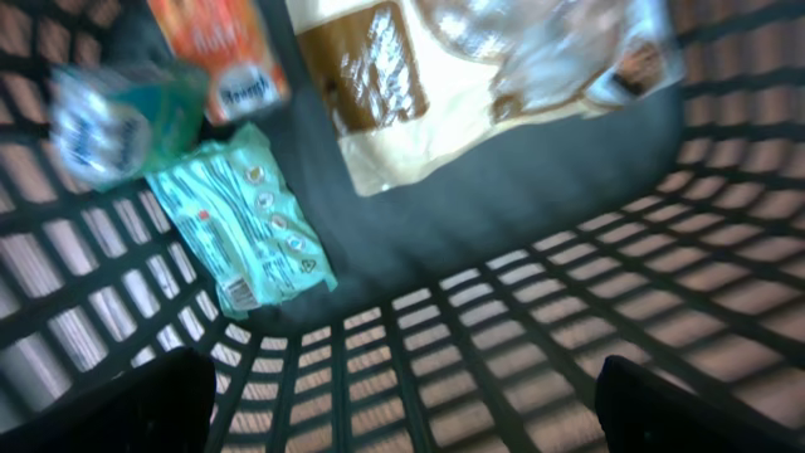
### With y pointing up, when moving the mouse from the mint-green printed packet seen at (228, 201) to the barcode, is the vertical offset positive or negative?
negative

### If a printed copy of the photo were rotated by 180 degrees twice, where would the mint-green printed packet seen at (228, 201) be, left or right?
left

